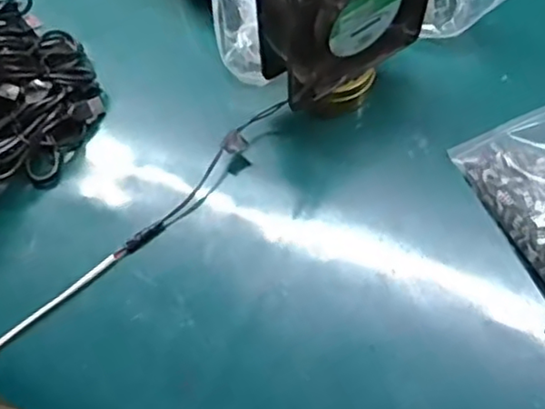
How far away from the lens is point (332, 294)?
1.374 ft

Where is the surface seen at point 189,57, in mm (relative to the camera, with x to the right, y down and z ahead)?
(-78, -139, 601)

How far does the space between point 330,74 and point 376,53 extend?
1.92 inches

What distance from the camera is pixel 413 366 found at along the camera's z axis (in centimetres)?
39.8

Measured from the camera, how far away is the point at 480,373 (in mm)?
395

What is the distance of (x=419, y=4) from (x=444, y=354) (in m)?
0.246

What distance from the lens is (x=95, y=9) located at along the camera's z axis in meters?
0.582

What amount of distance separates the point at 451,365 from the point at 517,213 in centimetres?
11.9

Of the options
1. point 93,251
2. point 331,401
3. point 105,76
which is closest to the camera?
point 331,401

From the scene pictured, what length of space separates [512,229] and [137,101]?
0.365 metres

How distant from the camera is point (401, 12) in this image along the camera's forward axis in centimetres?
43.5

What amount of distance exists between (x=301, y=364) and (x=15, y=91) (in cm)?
29.5

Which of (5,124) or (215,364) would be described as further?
(5,124)

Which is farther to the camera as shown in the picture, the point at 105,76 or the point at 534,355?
the point at 105,76

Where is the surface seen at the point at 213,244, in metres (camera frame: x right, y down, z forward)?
(-0.041, 0.029, 0.447)

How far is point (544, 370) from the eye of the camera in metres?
0.395

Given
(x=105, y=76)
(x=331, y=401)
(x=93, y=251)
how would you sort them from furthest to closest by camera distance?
(x=105, y=76) > (x=93, y=251) > (x=331, y=401)

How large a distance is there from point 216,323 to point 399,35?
0.246 m

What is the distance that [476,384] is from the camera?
0.392 meters

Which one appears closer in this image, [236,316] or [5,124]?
[236,316]

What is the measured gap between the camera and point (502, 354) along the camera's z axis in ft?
1.311

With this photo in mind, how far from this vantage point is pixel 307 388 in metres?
0.398

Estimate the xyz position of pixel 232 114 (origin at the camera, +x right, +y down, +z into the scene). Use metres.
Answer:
(-0.037, -0.088, 0.614)
